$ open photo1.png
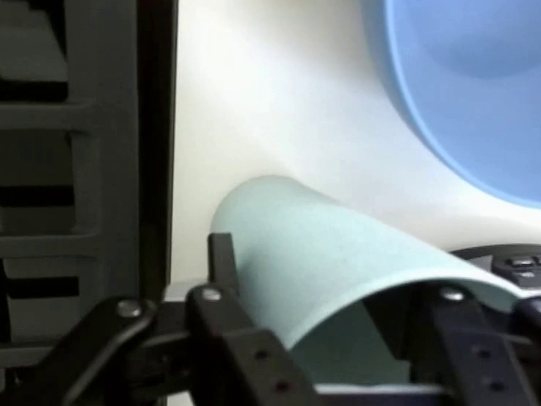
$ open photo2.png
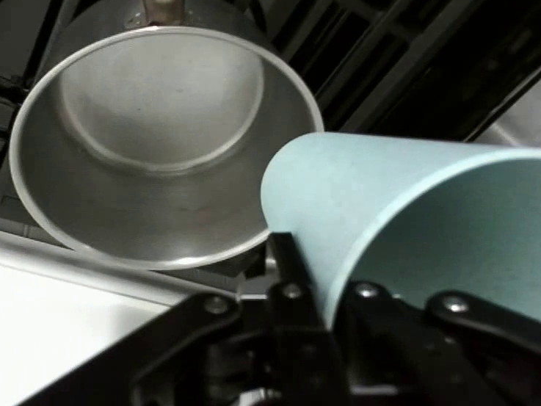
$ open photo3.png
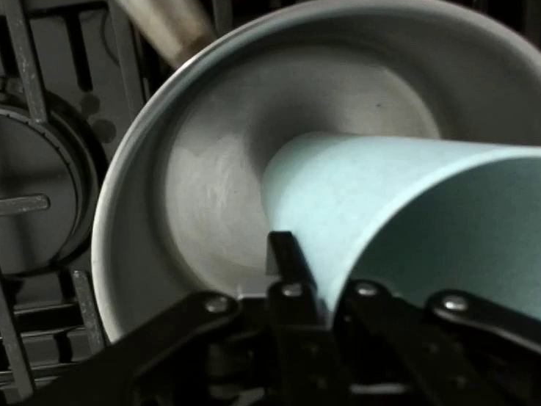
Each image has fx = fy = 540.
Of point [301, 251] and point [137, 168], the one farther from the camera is point [137, 168].
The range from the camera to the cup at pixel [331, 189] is 17.1 centimeters.
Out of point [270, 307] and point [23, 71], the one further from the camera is point [23, 71].
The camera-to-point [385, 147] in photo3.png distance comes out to 18.2 centimeters.
